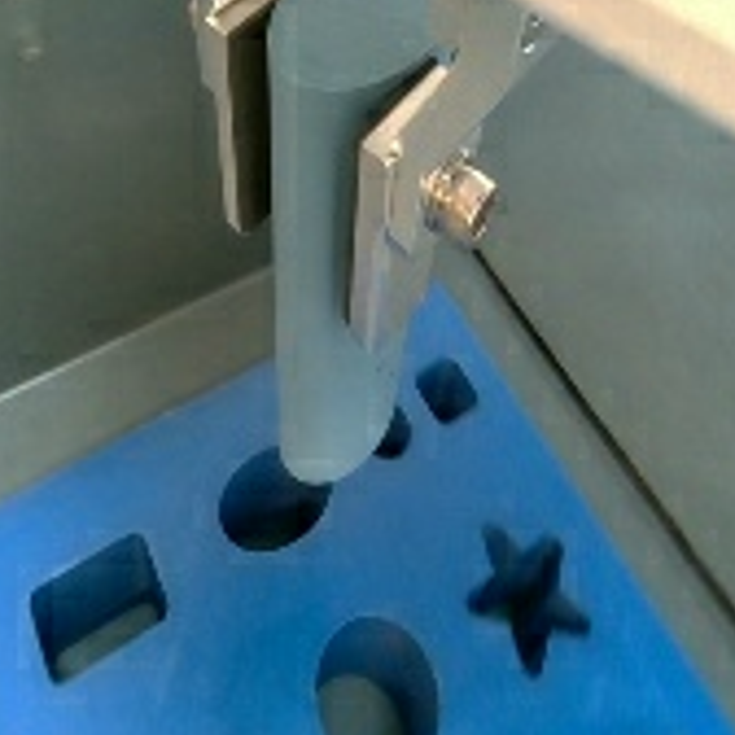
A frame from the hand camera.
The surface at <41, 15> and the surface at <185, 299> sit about 129 mm from each other.
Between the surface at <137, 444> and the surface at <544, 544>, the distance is 164 mm.
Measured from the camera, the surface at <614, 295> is 370 mm away.
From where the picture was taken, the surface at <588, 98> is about 386 mm away.
